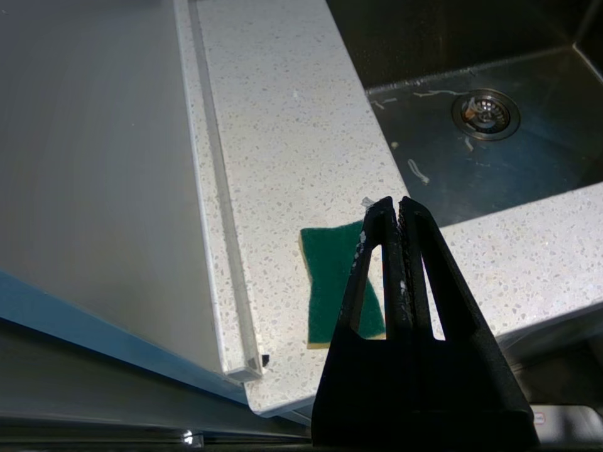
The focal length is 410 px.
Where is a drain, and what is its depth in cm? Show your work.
Location: (485, 112)
Edges: (452, 114), (519, 114)
Span in pixels = 519 − 452 = 67 px
Actual span ≈ 11.8 cm
Distance from the camera = focal length × actual span / span in pixels = 410 × 11.8 / 67 = 72.2 cm
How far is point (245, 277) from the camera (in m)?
0.34
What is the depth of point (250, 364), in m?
0.28
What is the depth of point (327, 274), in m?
0.33
